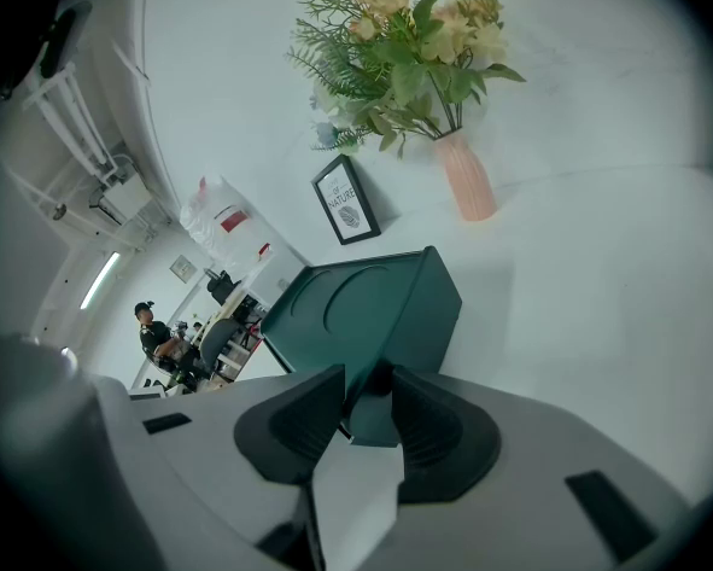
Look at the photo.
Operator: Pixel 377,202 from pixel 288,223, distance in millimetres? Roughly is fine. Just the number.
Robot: 464
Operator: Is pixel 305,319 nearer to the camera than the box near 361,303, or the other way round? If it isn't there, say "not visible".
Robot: box near 361,303
